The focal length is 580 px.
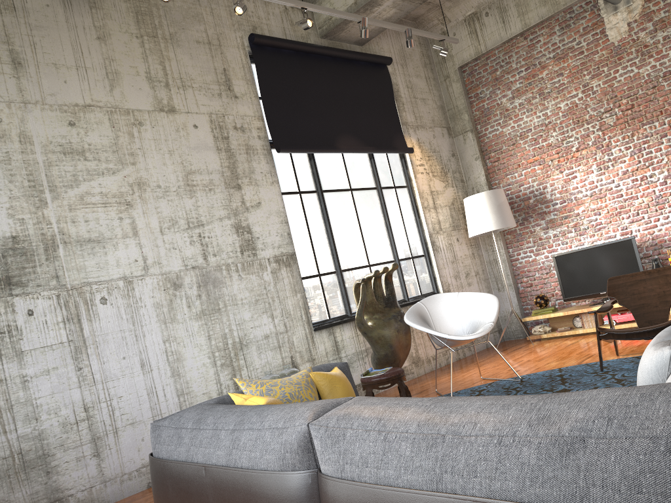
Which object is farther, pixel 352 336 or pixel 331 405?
pixel 352 336

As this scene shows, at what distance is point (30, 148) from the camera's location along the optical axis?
16.4 feet

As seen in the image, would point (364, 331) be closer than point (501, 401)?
No

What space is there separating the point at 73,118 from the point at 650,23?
6800mm

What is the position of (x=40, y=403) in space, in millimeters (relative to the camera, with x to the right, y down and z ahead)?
(-2365, 1067, 4663)

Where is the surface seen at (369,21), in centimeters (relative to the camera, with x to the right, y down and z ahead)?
(40, -290, 678)

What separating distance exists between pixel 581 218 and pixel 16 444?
7256 mm

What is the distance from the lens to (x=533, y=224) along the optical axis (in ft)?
28.5

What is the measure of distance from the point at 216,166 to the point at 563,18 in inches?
207

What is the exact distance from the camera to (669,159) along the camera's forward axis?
23.8 ft

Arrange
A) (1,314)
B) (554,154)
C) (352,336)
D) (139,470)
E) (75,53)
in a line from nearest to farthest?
(1,314)
(139,470)
(75,53)
(352,336)
(554,154)

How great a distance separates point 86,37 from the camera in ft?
18.2

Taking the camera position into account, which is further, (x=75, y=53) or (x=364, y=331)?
(x=364, y=331)

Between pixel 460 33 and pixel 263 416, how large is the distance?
8.24 meters

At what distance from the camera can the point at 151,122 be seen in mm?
5820

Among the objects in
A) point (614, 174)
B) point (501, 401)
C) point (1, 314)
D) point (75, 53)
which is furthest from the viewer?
point (614, 174)

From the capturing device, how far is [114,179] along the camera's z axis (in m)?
5.44

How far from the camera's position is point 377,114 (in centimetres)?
815

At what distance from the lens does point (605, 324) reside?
25.4ft

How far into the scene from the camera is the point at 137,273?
5.41 meters

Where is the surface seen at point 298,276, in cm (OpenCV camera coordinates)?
(-42, 7, 667)

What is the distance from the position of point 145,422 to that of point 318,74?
4.76 m

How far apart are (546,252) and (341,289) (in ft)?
11.1
